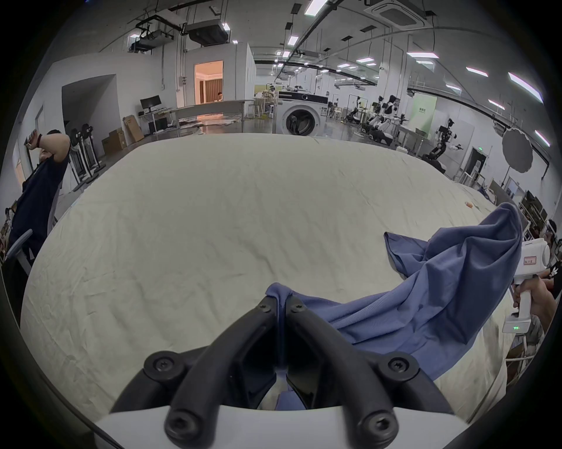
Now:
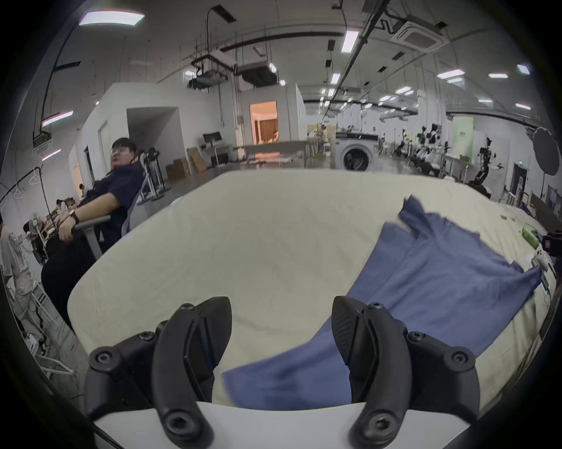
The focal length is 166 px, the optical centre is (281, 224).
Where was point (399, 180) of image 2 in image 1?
[345, 147]
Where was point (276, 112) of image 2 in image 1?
[222, 72]
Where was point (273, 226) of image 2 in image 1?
[139, 234]
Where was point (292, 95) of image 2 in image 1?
[242, 54]
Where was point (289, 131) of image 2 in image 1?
[234, 92]
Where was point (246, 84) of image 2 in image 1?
[192, 44]
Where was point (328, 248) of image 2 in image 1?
[195, 280]
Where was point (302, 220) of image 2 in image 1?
[178, 220]
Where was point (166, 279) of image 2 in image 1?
out of view
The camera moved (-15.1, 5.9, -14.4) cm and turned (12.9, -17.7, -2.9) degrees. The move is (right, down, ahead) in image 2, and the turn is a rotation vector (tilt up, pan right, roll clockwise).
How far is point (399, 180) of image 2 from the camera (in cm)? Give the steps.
Match in image 1: (345, 147)
Lens distortion: too large to triangulate
Depth by eye ≈ 76.9 cm
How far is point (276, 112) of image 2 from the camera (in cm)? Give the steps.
Match in image 1: (222, 72)
Lens distortion: too large to triangulate
Depth by eye ≈ 567.4 cm
